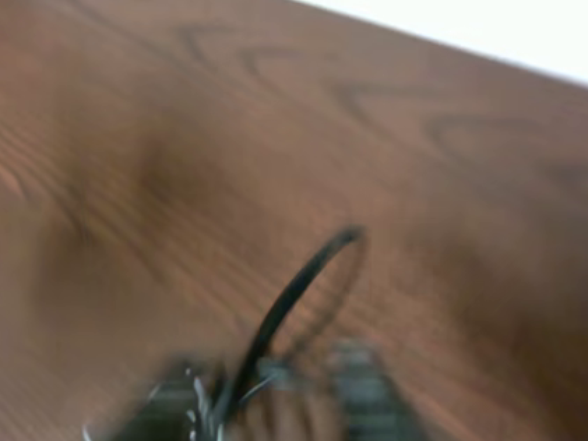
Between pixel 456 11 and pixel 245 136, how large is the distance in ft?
0.750

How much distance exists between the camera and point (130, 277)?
362 millimetres

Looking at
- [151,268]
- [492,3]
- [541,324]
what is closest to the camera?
[541,324]

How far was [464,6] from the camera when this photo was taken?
429 mm

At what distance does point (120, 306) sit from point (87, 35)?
34.4 cm

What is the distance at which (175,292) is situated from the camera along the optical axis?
1.160 ft

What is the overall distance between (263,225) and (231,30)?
0.249 meters

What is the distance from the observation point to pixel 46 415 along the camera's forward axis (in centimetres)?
31.3

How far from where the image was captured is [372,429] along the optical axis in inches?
2.43

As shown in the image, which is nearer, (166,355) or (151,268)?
(166,355)

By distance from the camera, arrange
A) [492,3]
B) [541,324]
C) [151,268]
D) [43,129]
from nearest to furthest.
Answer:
[541,324], [151,268], [492,3], [43,129]

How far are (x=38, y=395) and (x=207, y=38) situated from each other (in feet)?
1.269

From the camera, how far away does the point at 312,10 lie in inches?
19.89

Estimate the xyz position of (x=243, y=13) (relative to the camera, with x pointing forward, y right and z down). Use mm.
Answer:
(511, -58, -234)

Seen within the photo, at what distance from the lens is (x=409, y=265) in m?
0.356

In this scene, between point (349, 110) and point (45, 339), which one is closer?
point (45, 339)

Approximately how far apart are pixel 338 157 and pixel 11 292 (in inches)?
11.97

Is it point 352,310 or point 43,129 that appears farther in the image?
point 43,129

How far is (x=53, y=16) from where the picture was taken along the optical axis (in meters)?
0.536

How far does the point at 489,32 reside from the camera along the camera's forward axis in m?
0.438

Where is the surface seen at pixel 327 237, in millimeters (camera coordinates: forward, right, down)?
(370, 26, 14)

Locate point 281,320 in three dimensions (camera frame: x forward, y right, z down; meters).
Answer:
(0.339, -0.010, 0.075)

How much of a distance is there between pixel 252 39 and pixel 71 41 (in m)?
0.215
